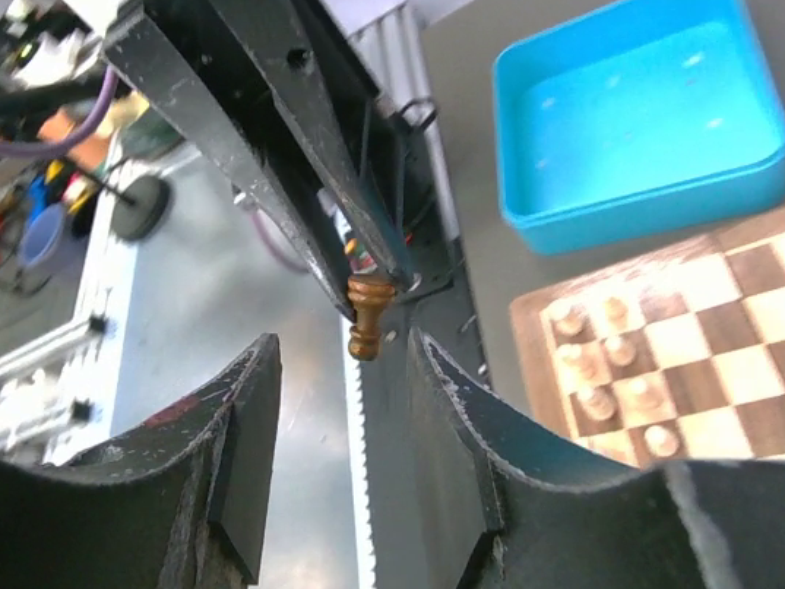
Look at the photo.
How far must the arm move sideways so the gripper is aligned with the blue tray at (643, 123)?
right by 9.3 in
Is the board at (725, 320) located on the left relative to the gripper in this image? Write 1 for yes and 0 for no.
0
